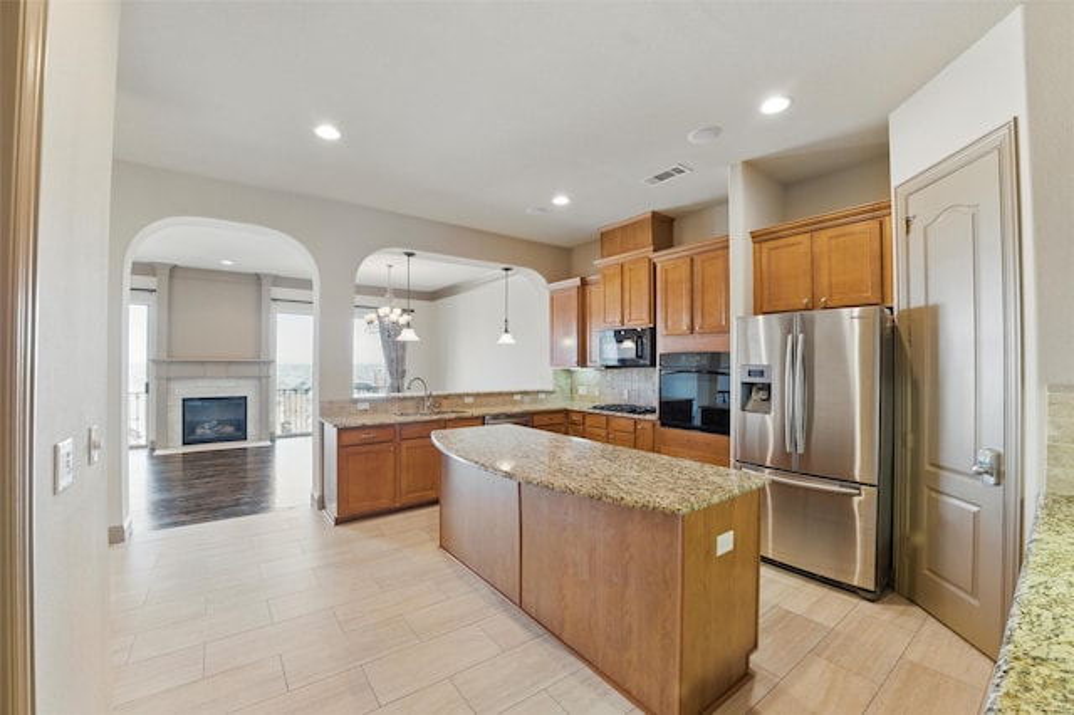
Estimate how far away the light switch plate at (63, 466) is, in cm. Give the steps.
Edges: (63, 439), (63, 491)
True size ≈ 13.5 cm
Size in pixels = 491 − 439 = 52 px
Focal length ≈ 450 px
Depth = focal length × true size ÷ size in pixels = 450 × 13.5 ÷ 52 = 116.8 cm
